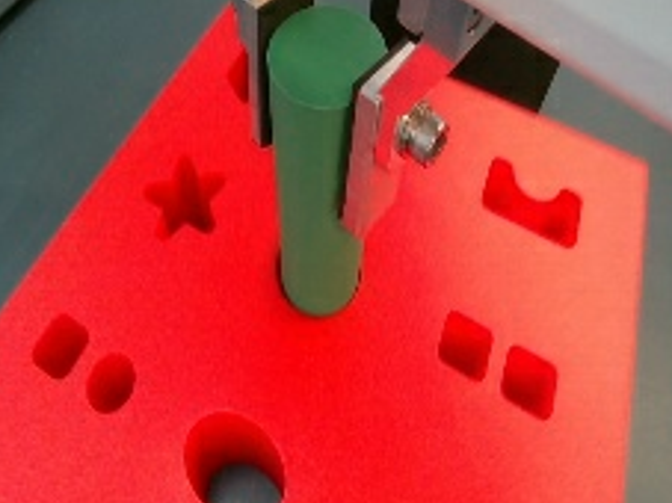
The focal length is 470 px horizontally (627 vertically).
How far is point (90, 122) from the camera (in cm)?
29.6
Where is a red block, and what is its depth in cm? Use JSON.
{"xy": [460, 427], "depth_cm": 16.4}
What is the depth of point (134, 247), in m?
0.197
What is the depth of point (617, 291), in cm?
18.7
